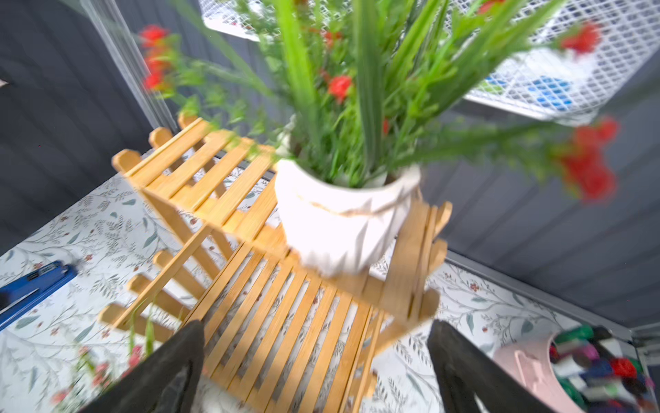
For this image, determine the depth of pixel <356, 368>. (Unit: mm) 360 millimetres.
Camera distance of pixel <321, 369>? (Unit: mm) 357 millimetres.
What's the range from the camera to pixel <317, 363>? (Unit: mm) 361 millimetres.
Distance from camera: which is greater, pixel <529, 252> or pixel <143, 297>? Pixel <529, 252>.
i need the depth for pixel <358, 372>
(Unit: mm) 359 millimetres.
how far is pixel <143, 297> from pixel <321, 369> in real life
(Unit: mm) 266 millimetres.
